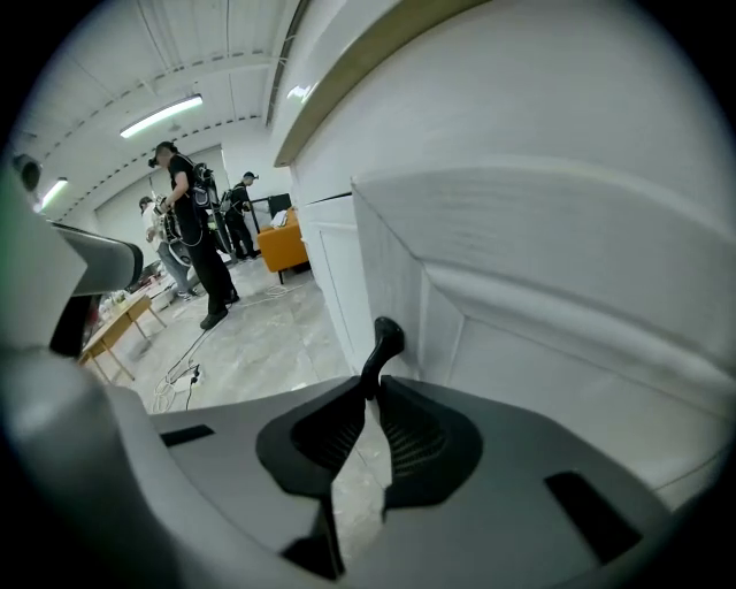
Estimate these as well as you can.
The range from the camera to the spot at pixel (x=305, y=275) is 1.9 m.
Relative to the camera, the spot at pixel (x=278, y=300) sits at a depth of 1.4 m.
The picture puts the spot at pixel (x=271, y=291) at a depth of 1.6 m.
